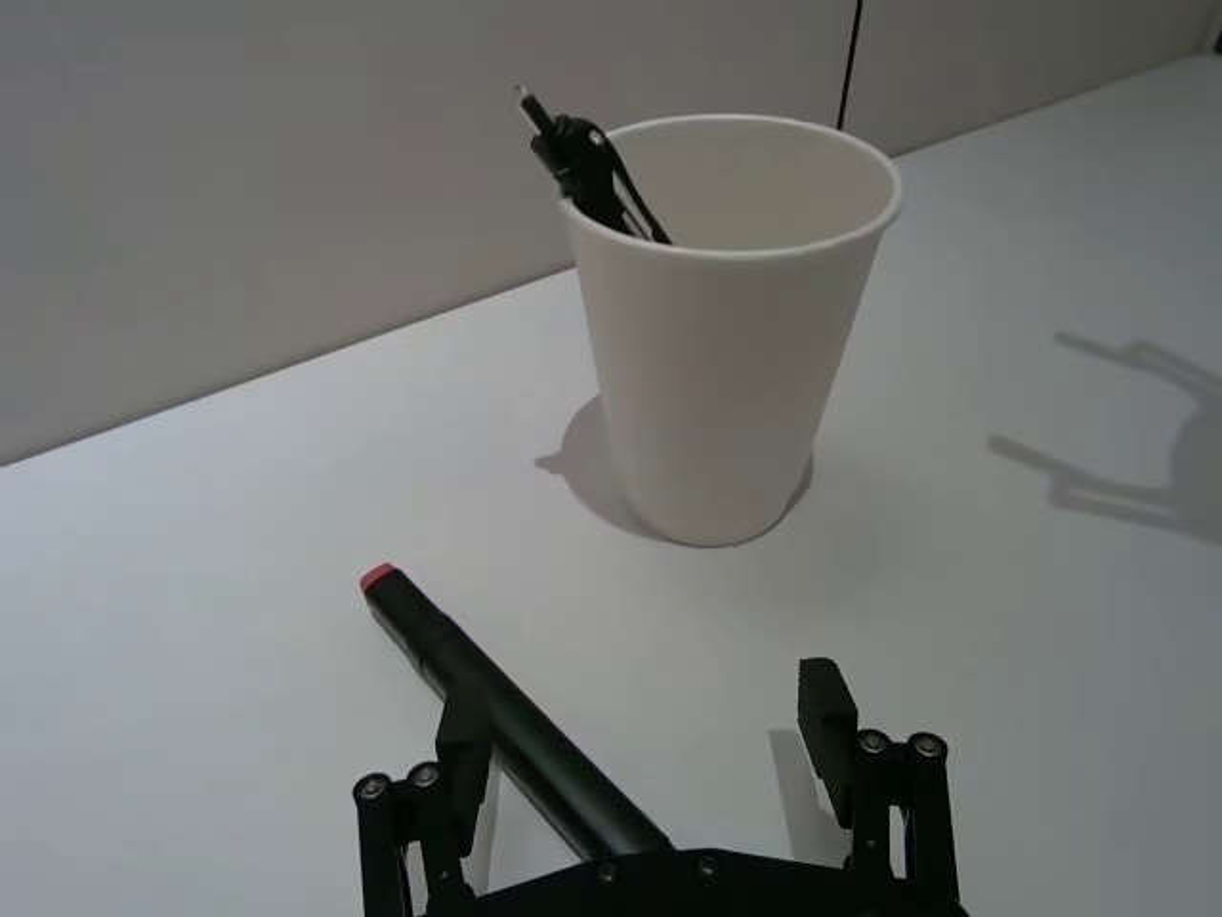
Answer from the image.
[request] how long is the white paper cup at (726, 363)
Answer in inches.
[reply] 5.0 inches.
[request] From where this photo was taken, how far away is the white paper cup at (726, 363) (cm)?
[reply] 19.5 centimetres.
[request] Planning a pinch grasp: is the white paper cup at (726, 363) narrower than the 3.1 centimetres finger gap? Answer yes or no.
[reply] No.
